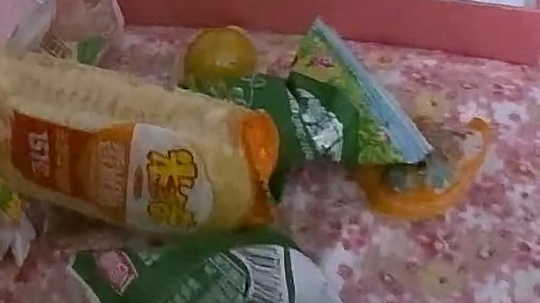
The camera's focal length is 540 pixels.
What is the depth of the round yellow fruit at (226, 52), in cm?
20.3
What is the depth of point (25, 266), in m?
0.165
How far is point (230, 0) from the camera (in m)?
0.206
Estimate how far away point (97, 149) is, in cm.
13.1
